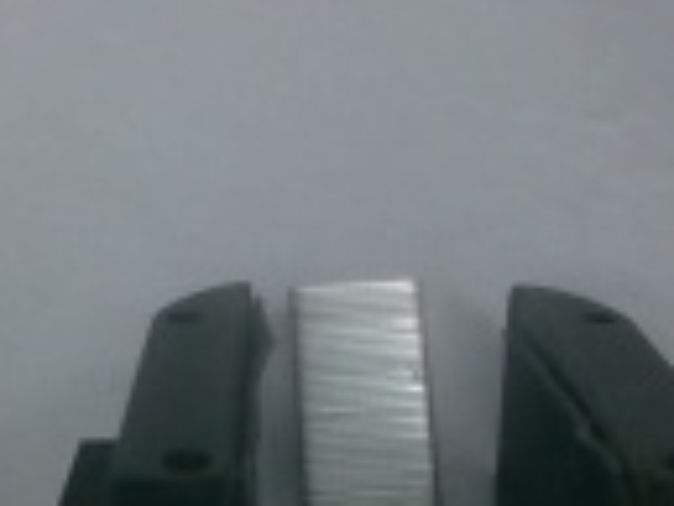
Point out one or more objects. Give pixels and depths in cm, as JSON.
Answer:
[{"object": "staple strip", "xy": [368, 409], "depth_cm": 11.3}]

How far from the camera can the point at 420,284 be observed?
0.390ft

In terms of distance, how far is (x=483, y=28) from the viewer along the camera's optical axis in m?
0.125

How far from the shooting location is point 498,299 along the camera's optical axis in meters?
0.119

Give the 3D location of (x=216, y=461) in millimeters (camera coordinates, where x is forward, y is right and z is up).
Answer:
(72, -8, -13)

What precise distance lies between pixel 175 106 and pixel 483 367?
0.141 feet

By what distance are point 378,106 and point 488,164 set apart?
0.043ft

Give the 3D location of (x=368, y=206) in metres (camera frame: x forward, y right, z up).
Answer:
(0.121, 0.003, 0.005)

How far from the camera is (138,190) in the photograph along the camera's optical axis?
12.1 centimetres

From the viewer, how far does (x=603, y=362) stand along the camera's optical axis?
0.278 ft

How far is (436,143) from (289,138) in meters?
0.016

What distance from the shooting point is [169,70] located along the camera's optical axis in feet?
0.405

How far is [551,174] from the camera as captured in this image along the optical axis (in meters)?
0.122

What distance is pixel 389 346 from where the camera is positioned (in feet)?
0.375
